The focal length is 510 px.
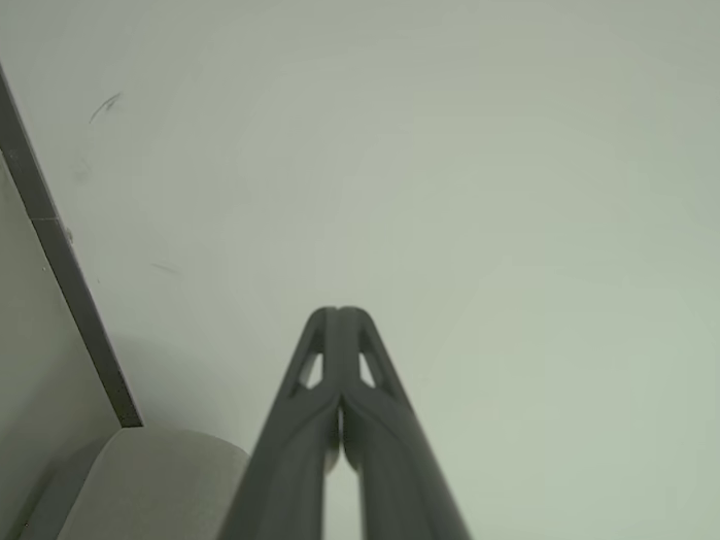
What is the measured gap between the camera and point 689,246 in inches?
28.10

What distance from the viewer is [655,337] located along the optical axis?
80.9 centimetres

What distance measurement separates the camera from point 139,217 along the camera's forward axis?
2.495 ft

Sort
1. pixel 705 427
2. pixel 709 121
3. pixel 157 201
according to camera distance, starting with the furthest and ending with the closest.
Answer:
1. pixel 705 427
2. pixel 157 201
3. pixel 709 121

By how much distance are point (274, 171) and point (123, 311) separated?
367 mm

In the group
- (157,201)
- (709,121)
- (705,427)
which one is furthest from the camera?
(705,427)

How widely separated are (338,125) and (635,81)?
0.382 meters

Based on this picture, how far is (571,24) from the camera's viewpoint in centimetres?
65.1

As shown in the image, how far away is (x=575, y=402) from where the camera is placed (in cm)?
91.0

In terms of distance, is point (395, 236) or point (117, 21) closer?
point (117, 21)

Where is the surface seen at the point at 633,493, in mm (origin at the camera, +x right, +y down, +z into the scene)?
(563, 458, 1005)

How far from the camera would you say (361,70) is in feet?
2.204

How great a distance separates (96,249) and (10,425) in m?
0.294

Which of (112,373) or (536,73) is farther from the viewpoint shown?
(112,373)

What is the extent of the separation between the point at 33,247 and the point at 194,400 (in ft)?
1.247

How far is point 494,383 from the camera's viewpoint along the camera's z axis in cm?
89.7

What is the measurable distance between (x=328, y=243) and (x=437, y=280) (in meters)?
0.186

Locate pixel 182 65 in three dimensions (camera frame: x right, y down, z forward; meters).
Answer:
(-0.234, -0.271, 0.663)

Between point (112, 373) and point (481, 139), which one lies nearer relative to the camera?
point (481, 139)

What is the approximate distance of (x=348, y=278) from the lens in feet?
2.648

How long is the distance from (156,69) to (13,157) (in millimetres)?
260

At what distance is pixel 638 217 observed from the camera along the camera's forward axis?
0.711 m

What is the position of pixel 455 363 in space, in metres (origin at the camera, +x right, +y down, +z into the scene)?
(0.170, 0.165, 0.878)
